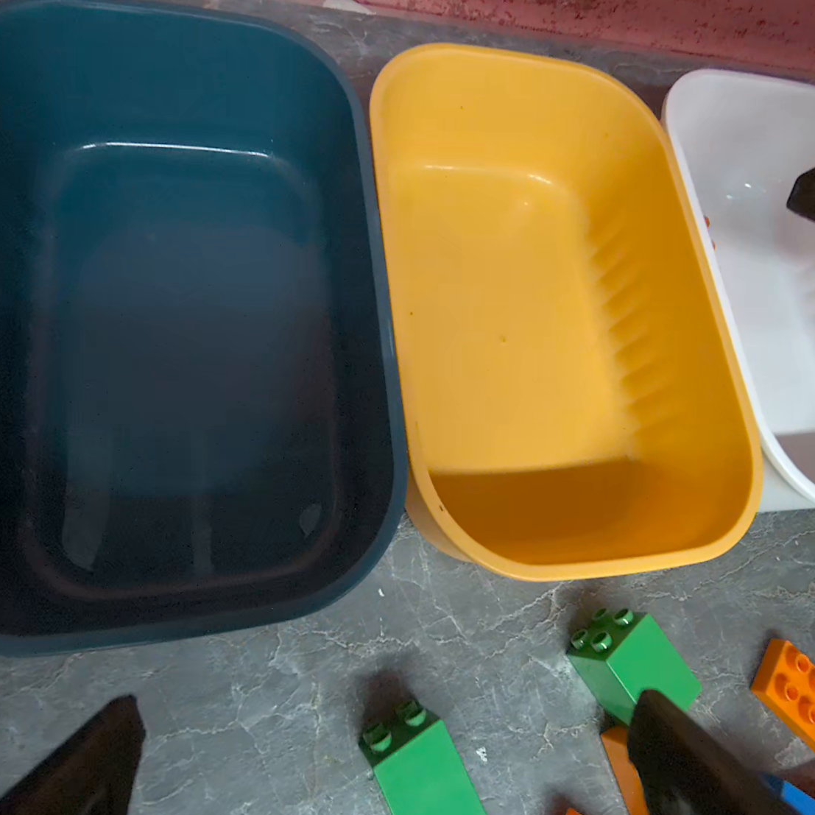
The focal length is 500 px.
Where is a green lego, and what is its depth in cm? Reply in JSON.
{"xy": [623, 657], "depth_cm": 21.9}
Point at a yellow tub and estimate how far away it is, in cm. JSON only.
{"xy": [579, 425], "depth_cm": 27.9}
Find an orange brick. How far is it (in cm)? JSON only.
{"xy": [800, 694], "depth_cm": 26.0}
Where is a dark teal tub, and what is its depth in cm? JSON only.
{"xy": [138, 473], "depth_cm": 22.2}
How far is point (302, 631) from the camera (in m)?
0.22
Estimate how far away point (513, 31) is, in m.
0.38
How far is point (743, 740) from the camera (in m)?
0.26
